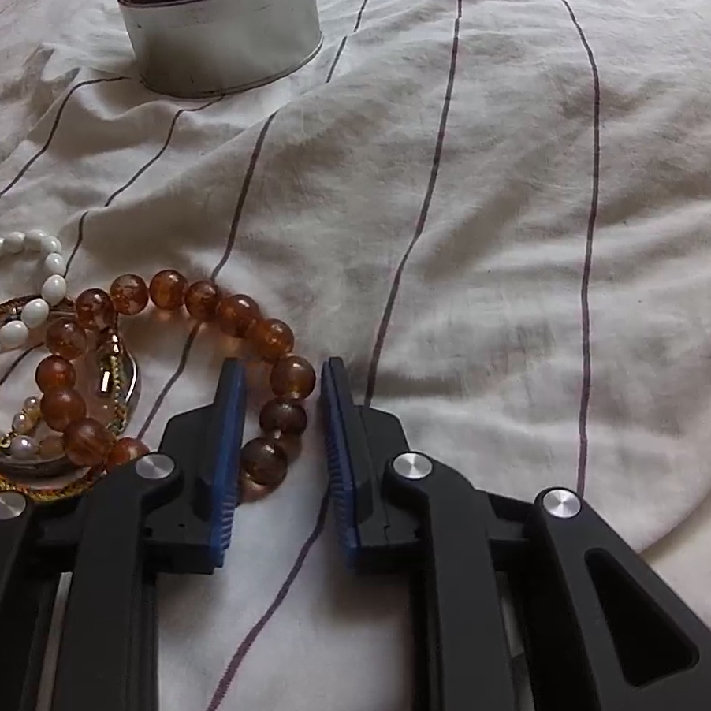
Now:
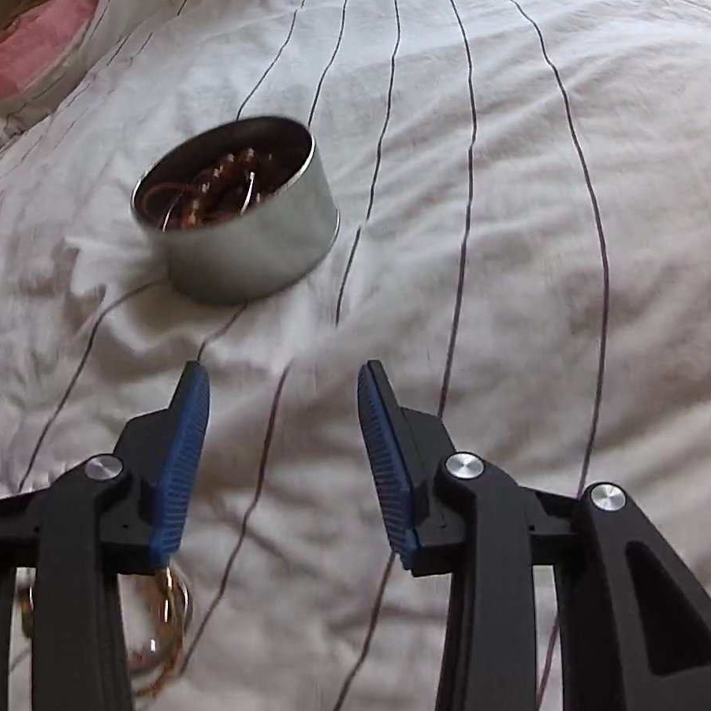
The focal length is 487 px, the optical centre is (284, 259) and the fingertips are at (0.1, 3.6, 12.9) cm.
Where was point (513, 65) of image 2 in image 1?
out of view
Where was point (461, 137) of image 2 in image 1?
out of view
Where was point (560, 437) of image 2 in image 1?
[562, 202]
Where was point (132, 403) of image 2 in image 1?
[93, 173]
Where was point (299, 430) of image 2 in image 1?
[281, 179]
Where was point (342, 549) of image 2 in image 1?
[328, 308]
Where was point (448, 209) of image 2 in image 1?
[437, 23]
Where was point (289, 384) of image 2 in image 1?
[274, 127]
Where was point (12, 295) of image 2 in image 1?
out of view
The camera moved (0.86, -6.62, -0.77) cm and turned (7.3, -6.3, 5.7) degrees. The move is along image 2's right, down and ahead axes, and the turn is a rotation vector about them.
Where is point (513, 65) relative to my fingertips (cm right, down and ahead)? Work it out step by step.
Match in image 1: out of view, so can't triangulate
Depth by eye ≈ 26.5 cm
Right of the camera ≈ 14.4 cm
Down from the camera ≈ -12.3 cm
From the fingertips = (right, down, depth) - fingertips = (14.4, -12.3, 26.5) - (0.1, 3.6, 12.9) = (14.3, -15.9, 13.6) cm
Between the fingers? no
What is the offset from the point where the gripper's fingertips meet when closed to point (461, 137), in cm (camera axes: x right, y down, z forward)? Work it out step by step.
Match in image 1: out of view, so can't triangulate
Depth by eye ≈ 23.8 cm
Right of the camera ≈ 9.3 cm
Down from the camera ≈ -6.4 cm
From the fingertips = (right, down, depth) - fingertips = (9.3, -6.4, 23.8) - (0.1, 3.6, 12.9) = (9.2, -10.0, 10.9) cm
Between the fingers? no
